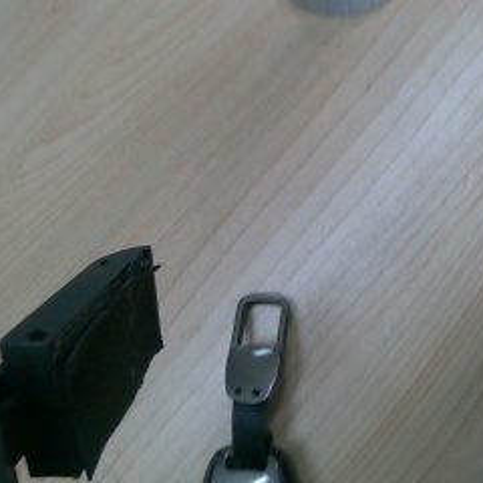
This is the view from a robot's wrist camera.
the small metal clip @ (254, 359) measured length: 4.4 cm
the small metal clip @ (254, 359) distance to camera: 16.4 cm
